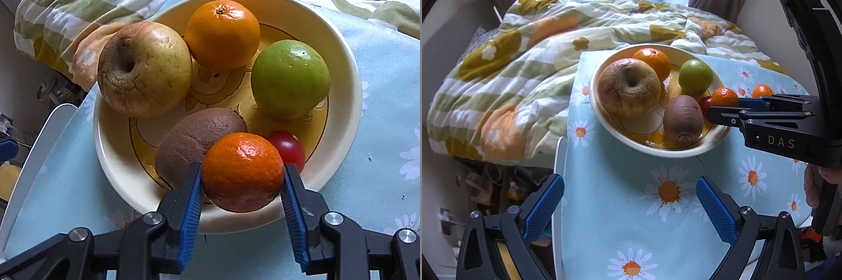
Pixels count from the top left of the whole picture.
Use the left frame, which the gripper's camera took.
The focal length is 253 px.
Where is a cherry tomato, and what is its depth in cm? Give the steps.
Position in the image: (288, 145)
Endpoints: (276, 130), (304, 167)
Span in pixels = sqrt((304 - 276)**2 + (167 - 130)**2) = 46 px
Real span ~ 2.8 cm
Depth = focal length * real span / span in pixels = 253 * 2.8 / 46 = 15.4 cm
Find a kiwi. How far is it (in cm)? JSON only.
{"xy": [195, 143], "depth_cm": 14.2}
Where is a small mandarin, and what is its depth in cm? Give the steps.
Position in the image: (242, 170)
Endpoints: (200, 172), (283, 172)
Span in pixels = 283 - 200 = 83 px
Real span ~ 3.6 cm
Depth = focal length * real span / span in pixels = 253 * 3.6 / 83 = 11.0 cm
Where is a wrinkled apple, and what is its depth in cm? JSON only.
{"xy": [143, 70], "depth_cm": 15.0}
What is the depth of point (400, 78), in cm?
18.5
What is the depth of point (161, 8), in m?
0.275
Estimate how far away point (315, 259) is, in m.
0.065
